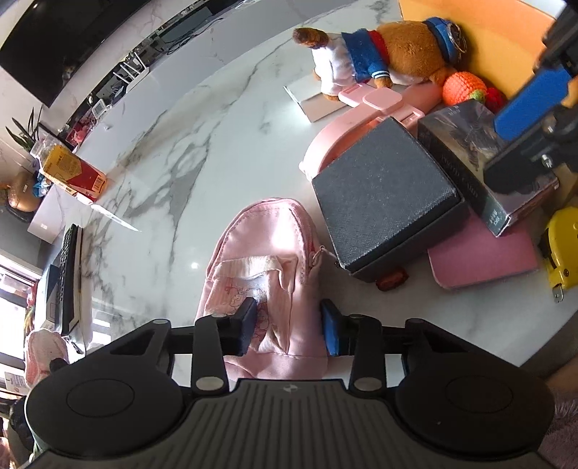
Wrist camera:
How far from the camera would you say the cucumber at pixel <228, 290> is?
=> I can't see the cucumber here.
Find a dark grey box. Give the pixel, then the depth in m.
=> <383, 195>, 0.137 m
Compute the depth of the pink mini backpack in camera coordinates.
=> 0.147 m or so.
